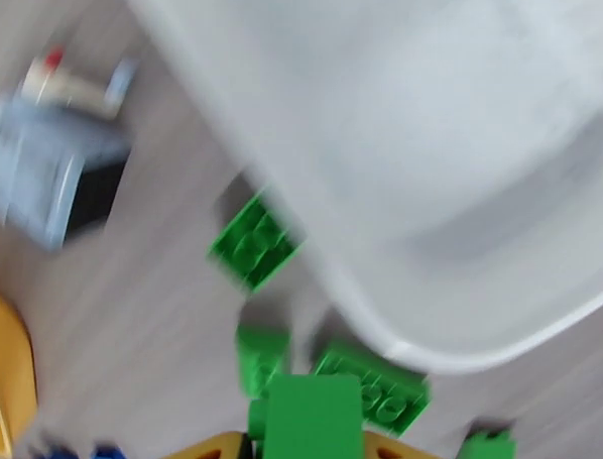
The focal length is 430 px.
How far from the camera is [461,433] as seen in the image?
9.03 inches

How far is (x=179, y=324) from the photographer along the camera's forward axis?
0.800 ft

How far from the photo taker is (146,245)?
0.232 metres

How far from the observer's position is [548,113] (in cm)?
16.8

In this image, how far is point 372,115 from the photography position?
0.186 metres

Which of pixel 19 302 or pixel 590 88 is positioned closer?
pixel 590 88

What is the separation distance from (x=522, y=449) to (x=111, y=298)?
292mm

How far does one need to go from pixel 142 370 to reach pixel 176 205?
0.409ft

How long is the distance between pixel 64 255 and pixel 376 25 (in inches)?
9.20

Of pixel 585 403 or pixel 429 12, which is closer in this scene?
pixel 429 12

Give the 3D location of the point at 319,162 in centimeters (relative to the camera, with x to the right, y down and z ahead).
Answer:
(0.8, -3.1, 19.5)

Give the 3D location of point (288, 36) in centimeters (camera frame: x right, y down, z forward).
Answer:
(-0.6, -8.9, 18.1)

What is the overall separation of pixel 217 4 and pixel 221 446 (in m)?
0.171

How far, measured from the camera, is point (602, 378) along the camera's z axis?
0.655 feet

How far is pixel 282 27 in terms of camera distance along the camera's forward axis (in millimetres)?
180

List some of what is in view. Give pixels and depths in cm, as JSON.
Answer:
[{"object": "white tray", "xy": [531, 52], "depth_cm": 16.2}, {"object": "green brick", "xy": [309, 436], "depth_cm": 6.6}]

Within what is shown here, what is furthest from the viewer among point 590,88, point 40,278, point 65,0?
point 40,278

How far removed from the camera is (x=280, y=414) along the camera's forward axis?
0.224 feet
